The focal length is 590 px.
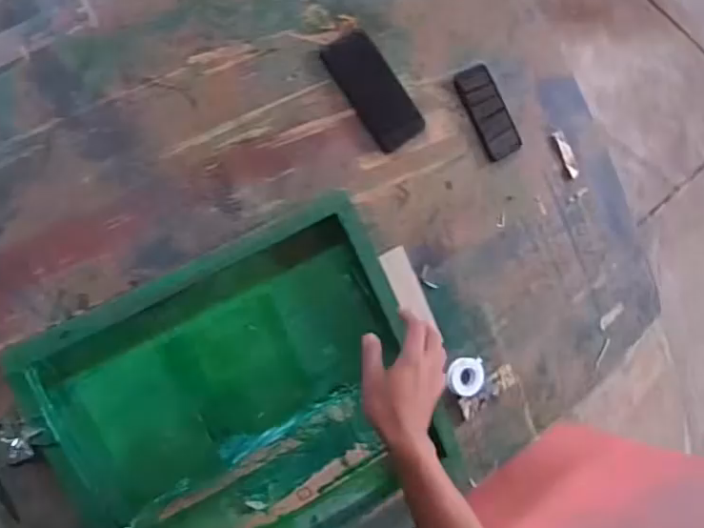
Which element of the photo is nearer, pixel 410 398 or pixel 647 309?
pixel 410 398

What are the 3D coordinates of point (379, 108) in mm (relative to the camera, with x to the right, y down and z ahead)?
(41, -206, 771)

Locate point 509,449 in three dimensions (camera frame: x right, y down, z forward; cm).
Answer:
(24.8, 28.2, 84.9)

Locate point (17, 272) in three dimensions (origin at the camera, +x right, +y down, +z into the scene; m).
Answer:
(-0.383, 0.014, 0.600)

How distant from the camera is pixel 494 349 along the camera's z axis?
834mm

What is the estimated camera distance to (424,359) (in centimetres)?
62.6

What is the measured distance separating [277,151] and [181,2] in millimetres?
237

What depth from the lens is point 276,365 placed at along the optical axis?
69.4 cm

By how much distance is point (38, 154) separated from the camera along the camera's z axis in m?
0.61

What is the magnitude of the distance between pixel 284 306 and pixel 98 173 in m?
0.27

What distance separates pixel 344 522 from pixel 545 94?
0.71 metres

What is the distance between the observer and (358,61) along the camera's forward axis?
0.77 meters

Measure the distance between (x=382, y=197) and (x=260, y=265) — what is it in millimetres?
191

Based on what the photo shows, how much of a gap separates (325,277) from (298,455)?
0.730ft

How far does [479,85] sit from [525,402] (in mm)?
476

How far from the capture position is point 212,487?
653mm

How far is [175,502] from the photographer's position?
630mm

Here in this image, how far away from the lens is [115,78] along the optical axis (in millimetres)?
652

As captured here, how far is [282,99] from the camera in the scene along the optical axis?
2.348 feet
